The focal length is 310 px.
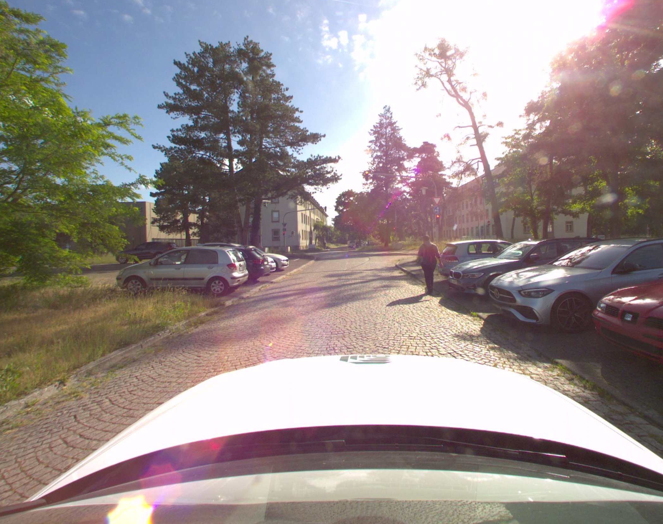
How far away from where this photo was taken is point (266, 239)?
59523 millimetres

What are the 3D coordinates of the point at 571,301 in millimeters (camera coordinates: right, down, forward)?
(3914, 636, 4721)

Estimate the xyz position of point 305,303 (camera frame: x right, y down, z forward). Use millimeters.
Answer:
(-608, 1007, 7843)

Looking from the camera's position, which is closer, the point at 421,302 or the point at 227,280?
the point at 421,302

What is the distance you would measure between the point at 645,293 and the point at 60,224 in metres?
14.6

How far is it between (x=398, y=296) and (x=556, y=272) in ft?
13.2

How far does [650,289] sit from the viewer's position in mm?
3446

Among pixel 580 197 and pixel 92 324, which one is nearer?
pixel 92 324

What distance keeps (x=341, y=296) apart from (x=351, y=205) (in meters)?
59.0

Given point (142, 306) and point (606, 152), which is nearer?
point (142, 306)

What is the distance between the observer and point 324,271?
16.5 metres

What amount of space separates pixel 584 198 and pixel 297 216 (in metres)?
45.2

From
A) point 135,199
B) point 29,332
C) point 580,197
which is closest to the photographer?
point 29,332

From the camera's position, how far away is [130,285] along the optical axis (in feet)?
26.7

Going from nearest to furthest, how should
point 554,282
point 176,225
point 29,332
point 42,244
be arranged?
point 554,282 < point 29,332 < point 42,244 < point 176,225

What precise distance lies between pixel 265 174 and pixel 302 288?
20.6 meters

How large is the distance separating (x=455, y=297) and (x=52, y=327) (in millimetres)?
8534

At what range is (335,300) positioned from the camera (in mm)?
7950

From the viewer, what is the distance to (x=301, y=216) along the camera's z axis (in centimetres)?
6301

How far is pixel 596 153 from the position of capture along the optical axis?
9143 mm

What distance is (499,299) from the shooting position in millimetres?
5532

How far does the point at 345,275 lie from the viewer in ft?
45.8

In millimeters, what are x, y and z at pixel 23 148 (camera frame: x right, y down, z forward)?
(-7365, -2722, 8015)
